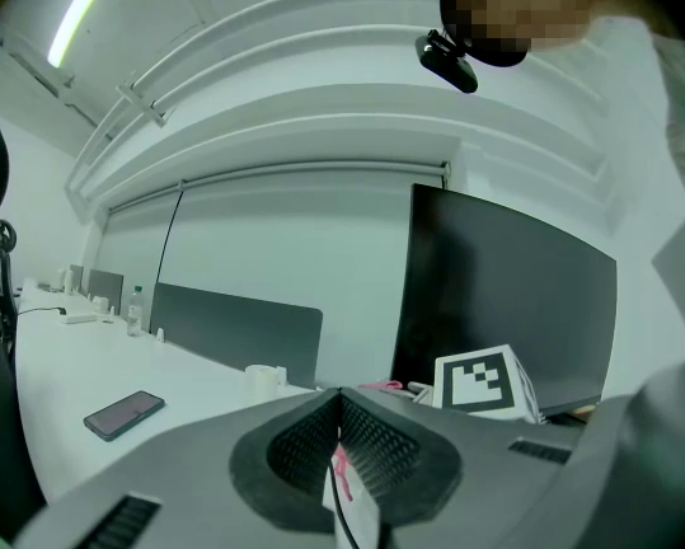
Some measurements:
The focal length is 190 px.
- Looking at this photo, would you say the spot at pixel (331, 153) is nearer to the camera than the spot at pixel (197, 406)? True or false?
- false
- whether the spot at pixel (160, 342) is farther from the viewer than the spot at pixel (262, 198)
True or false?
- false
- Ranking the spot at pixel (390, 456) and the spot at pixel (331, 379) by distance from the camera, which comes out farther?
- the spot at pixel (331, 379)
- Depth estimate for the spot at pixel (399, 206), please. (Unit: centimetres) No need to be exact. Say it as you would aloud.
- eighty-five centimetres
